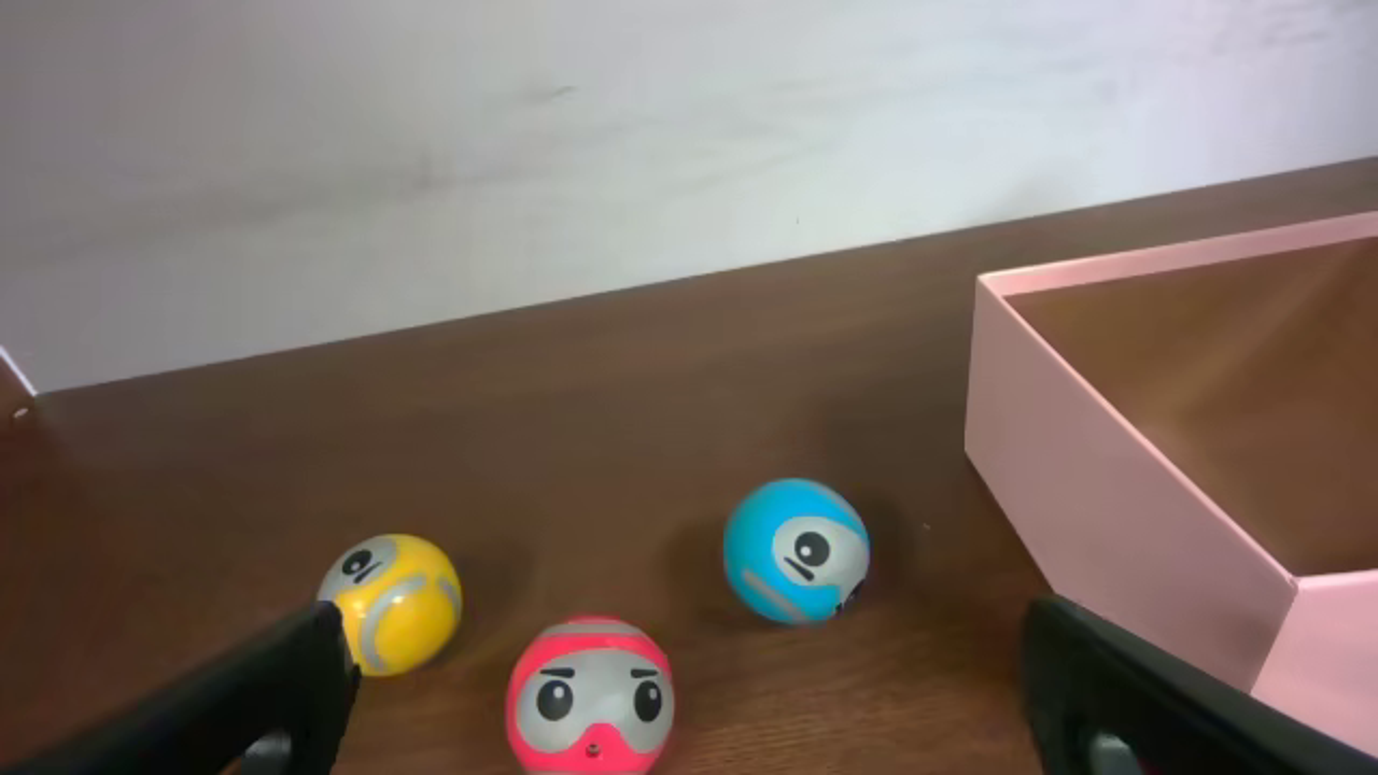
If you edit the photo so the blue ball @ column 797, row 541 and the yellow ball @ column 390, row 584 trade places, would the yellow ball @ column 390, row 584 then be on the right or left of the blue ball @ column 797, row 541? right
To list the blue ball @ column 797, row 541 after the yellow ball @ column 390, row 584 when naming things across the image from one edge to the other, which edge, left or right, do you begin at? left
